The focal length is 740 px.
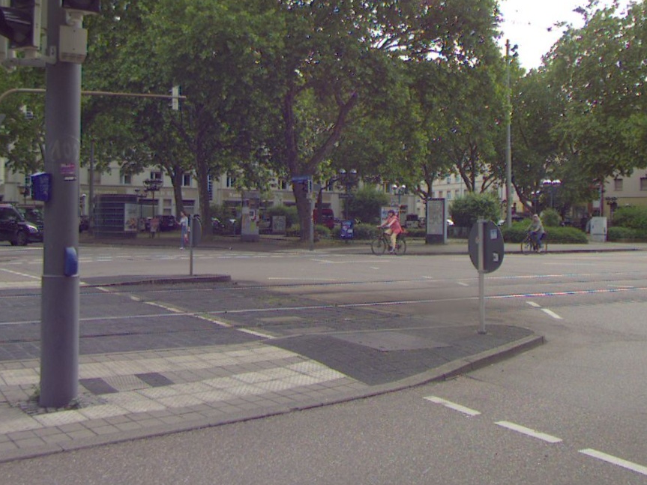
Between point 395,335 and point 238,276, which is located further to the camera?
point 238,276

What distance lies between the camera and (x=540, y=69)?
76523mm

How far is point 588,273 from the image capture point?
18.1 metres

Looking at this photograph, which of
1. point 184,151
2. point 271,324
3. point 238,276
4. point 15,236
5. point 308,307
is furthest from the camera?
point 184,151

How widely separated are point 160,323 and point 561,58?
243 feet

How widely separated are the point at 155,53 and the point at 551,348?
1089 inches

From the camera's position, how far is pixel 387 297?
12495 millimetres

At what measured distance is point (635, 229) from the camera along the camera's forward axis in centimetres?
5097

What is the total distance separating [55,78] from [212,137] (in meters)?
44.4

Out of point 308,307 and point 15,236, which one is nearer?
point 308,307

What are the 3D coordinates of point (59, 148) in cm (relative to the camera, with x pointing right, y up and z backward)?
(-184, 62, -497)

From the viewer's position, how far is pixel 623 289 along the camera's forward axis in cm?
1430

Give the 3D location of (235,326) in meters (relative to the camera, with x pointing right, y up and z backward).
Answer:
(-1.09, -0.99, -9.06)

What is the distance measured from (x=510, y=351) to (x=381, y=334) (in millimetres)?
1339

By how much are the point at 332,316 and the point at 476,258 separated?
2328mm

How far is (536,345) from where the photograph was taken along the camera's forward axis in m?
8.53

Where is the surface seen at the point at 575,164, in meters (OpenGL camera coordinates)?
(23.66, 7.22, -72.47)

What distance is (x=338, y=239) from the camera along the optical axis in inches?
1563

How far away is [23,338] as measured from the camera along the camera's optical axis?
806 cm

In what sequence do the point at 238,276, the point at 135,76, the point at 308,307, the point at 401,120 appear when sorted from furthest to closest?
the point at 401,120
the point at 135,76
the point at 238,276
the point at 308,307

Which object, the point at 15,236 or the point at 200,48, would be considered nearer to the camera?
the point at 200,48

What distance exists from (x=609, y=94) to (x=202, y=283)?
64.2m

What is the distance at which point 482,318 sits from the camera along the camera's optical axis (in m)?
10.3
